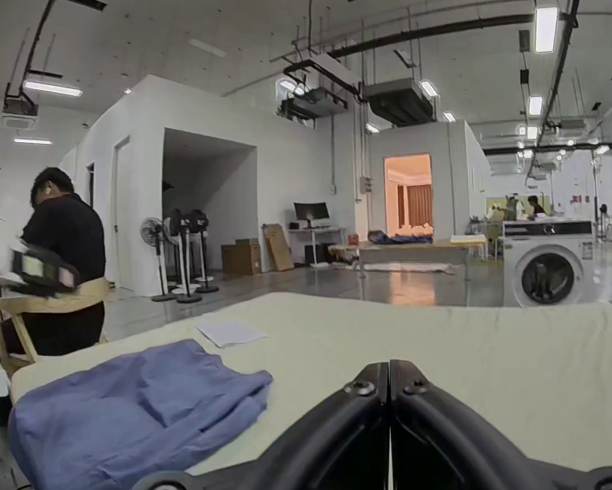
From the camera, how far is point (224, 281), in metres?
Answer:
Around 5.19 metres.
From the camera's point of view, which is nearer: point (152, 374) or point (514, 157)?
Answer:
Point (152, 374), I think.
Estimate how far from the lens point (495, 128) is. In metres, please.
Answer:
Estimated at 7.33 metres.
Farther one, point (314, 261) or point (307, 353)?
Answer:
Point (314, 261).
